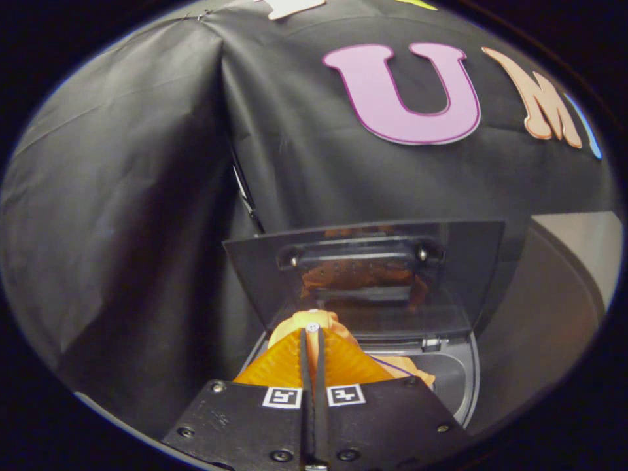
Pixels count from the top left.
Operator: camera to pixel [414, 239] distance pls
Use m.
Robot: roughly 0.200 metres
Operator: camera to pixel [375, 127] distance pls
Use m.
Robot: roughly 0.358 metres
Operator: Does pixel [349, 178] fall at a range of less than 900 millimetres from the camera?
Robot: yes
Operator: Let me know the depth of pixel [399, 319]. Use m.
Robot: roughly 0.259 metres
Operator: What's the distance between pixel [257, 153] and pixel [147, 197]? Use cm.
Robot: roughly 27.8 centimetres
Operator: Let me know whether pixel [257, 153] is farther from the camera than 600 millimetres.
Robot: no
